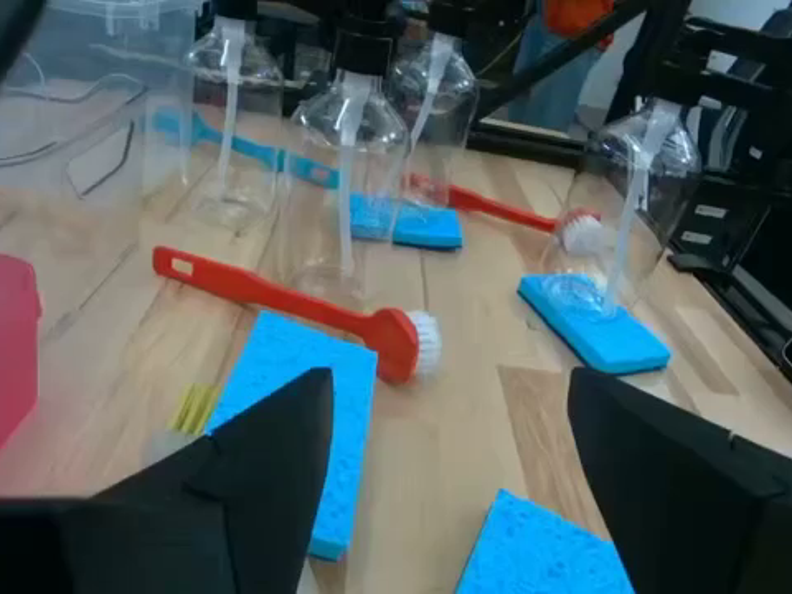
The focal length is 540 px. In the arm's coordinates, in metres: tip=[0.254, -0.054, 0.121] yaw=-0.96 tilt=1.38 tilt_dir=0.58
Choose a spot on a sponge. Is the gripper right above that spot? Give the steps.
Sponge: at (287, 347)
Spot straight below the gripper: below the image
Offset right in the image ≈ -0.054 m
Offset up in the image ≈ 0.117 m
Image right, in the arm's axes = (cos(yaw), sin(yaw)) = (cos(-0.96), sin(-0.96)) = (0.574, -0.819)
Image up, in the arm's axes = (-sin(yaw), cos(yaw)) = (0.819, 0.574)
Move = offset right * image right + offset up * image up = -0.054 * (0.574, -0.819) + 0.117 * (0.819, 0.574) = (0.065, 0.111) m
New position = tip + move = (0.254, -0.054) + (0.065, 0.111) = (0.319, 0.057) m
Distance to move = sqrt(0.065^2 + 0.111^2) = 0.129 m
Lined up (within 0.02 m)? 0.129 >= 0.02, so no
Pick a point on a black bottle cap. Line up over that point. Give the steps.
Black bottle cap: at (447, 25)
Spot straight below the gripper: below the image
Offset right in the image ≈ 0.012 m
Offset up in the image ≈ 0.337 m
Image right, in the arm's axes = (cos(yaw), sin(yaw)) = (cos(-0.96), sin(-0.96)) = (0.574, -0.819)
Image up, in the arm's axes = (-sin(yaw), cos(yaw)) = (0.819, 0.574)
Move = offset right * image right + offset up * image up = 0.012 * (0.574, -0.819) + 0.337 * (0.819, 0.574) = (0.283, 0.184) m
New position = tip + move = (0.254, -0.054) + (0.283, 0.184) = (0.537, 0.130) m
Distance to move = sqrt(0.283^2 + 0.184^2) = 0.338 m
Lined up before moving (within 0.02 m)? 0.338 >= 0.02, so no
